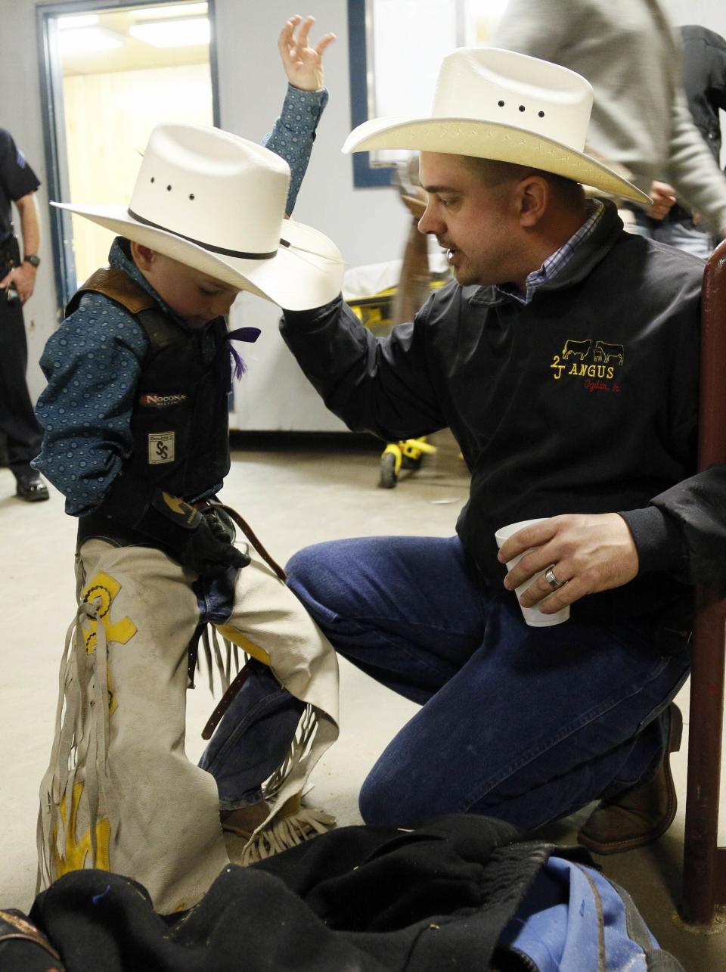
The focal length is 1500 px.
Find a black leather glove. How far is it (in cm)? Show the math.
Position in the image: (190, 535)
Opposite edges: (150, 507), (238, 568)
Span in pixels = sqrt((238 - 150)^2 + (568 - 507)^2) = 107 px
Real span ≈ 13.0 cm
Distance = focal length * real span / span in pixels = 1500 * 13.0 / 107 = 182.2 cm
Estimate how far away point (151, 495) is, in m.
1.78
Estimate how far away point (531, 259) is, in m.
1.83
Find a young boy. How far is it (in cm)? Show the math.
Position in the image: (172, 514)
Opposite edges: (159, 909), (295, 17)
Span in pixels = sqrt((295 - 159)^2 + (909 - 17)^2) = 902 px
Real span ≈ 106.5 cm
Distance = focal length * real span / span in pixels = 1500 * 106.5 / 902 = 177.1 cm
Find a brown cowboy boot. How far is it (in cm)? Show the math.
Position in the image: (637, 805)
Opposite edges: (600, 852), (682, 718)
Span in pixels = sqrt((682 - 600)^2 + (852 - 718)^2) = 157 px
Real span ≈ 20.3 cm
Distance = focal length * real span / span in pixels = 1500 * 20.3 / 157 = 193.9 cm
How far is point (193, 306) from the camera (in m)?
1.77
